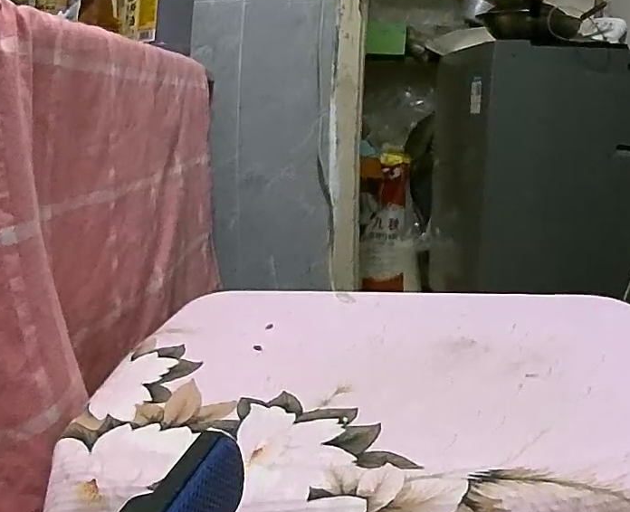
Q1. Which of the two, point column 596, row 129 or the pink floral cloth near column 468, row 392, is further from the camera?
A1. Point column 596, row 129.

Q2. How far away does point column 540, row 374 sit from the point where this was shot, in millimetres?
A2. 362 mm.

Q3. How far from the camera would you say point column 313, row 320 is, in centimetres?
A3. 48.9 cm.

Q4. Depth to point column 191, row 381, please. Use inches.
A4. 14.6 in.

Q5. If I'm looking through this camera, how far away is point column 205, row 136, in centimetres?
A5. 81.1 cm.

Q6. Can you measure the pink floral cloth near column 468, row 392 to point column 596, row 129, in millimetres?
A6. 1183 mm.

